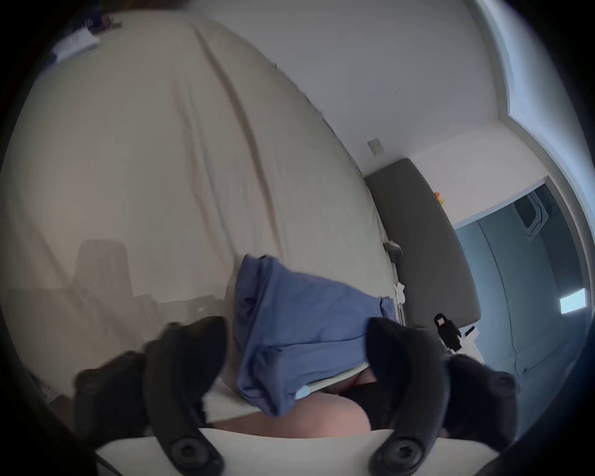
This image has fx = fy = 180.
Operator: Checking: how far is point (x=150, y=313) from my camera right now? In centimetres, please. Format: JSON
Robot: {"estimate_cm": 8.4}
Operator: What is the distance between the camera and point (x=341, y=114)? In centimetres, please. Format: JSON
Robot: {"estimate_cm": 112.4}
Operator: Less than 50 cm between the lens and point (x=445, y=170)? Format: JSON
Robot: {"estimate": false}
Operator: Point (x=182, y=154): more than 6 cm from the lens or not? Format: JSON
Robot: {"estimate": true}
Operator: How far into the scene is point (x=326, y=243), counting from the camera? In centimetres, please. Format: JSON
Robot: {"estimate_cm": 33.1}
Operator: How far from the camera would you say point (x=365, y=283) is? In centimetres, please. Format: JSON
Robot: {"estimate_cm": 46.5}
